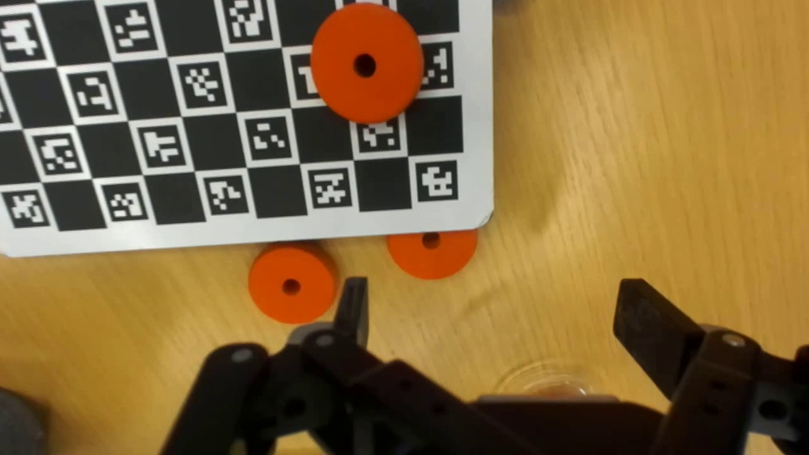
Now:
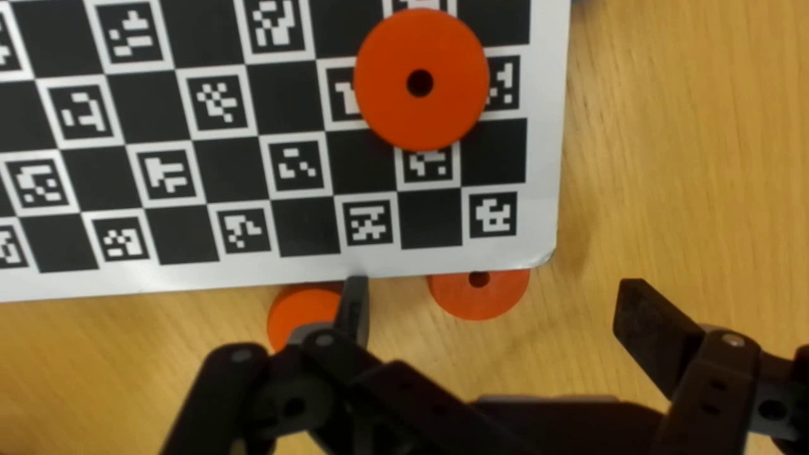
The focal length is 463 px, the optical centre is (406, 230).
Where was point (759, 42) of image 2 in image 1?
[676, 29]
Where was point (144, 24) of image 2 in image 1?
[142, 20]
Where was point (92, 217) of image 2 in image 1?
[101, 183]
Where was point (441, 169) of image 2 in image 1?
[390, 141]
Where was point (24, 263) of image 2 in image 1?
[46, 222]
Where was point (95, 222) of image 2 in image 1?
[103, 187]
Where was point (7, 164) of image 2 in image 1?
[34, 138]
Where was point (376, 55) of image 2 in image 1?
[327, 43]
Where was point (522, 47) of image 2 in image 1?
[453, 34]
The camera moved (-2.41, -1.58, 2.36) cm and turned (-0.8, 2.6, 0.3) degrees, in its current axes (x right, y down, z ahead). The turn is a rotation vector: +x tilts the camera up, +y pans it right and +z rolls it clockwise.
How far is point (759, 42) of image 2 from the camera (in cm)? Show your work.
Same point in image 1: (676, 29)
Lens distortion: small
Without the rotation = (676, 29) rotated by (0.8, -2.6, -0.3) degrees = (649, 25)
Parallax in x = 649 - 759 = -110 px
Pixels from centre = 649 - 406 = 243 px
Depth = (focal length * move right - pixels from centre * move ahead) / parallax = (463 * (-2.41) - 243 * 2.36) / (-110) = (-1115.83 - 573.48) / (-110) = -1689.31 / (-110) = 15.4 cm
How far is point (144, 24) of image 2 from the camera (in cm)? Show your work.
Same point in image 1: (142, 20)
Lens distortion: small
Without the rotation = (142, 20) rotated by (0.8, -2.6, -0.3) degrees = (110, 8)
Parallax in x = 110 - 144 = -34 px
Pixels from centre = 110 - 406 = -296 px
Depth = (focal length * move right - pixels from centre * move ahead) / parallax = (463 * (-2.41) - (-296) * 2.36) / (-34) = (-1115.83 - (-698.56)) / (-34) = -417.27 / (-34) = 12.3 cm
